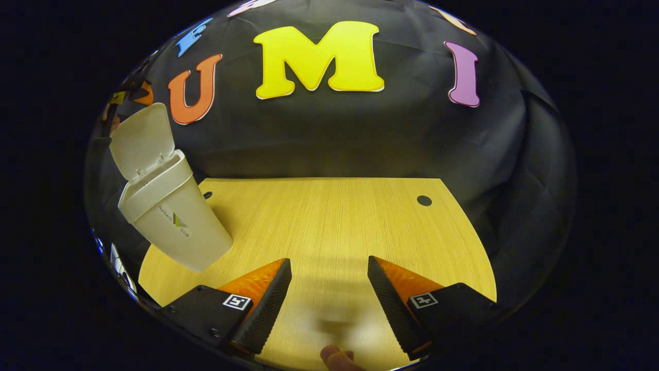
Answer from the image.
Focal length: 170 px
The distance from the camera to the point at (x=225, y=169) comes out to 58 cm.
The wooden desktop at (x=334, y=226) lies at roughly 44 cm from the camera.
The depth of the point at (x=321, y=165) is 57 cm.
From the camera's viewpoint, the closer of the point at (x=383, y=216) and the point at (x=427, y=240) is the point at (x=427, y=240).
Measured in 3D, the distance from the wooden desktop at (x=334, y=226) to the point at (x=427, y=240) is 26 cm.
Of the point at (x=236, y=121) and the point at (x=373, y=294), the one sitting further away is the point at (x=236, y=121).
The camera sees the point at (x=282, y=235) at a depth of 42 cm.
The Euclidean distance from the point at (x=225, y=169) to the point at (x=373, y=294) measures 71 cm.
